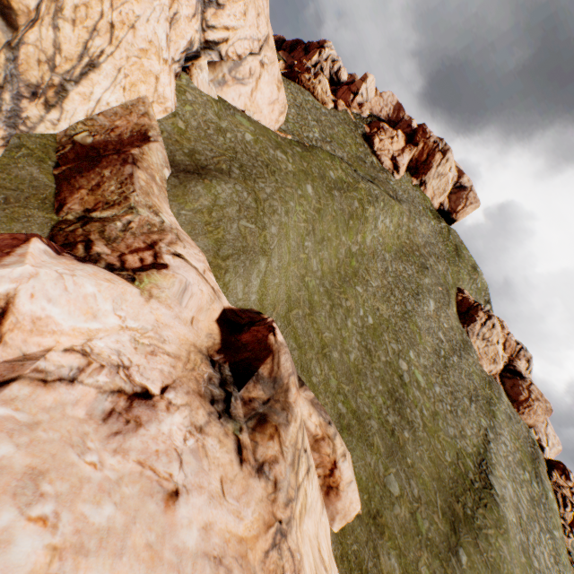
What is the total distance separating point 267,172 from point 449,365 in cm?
3402

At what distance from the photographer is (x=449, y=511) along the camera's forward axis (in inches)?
811

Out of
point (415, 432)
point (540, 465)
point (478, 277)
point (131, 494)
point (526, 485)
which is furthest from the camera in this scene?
point (478, 277)

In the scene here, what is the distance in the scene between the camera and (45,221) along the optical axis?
1107cm

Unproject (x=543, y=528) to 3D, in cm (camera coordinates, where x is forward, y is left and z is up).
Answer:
(3122, -2795, -2629)

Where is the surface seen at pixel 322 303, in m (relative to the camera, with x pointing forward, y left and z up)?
(24.61, -3.04, -1.42)

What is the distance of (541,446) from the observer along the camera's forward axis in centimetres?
4819

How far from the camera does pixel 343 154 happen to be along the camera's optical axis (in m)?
53.8

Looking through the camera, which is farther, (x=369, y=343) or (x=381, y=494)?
(x=369, y=343)

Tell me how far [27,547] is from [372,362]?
83.2 ft

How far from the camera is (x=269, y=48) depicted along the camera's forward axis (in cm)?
2559

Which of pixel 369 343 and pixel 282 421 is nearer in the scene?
pixel 282 421

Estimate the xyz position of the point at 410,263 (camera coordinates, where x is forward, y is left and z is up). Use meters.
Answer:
(46.03, -19.78, 3.81)

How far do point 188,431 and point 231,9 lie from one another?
997 inches

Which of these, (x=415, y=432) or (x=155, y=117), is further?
(x=415, y=432)

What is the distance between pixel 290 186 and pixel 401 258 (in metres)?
26.8

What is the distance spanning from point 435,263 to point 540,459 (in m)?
33.5

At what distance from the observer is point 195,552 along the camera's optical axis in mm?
6172

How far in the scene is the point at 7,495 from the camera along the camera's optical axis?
4051 mm

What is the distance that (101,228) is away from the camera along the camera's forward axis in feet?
37.8

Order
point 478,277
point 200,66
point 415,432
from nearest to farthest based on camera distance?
point 200,66 → point 415,432 → point 478,277

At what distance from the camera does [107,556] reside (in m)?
4.53

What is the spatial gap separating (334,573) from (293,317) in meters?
13.1
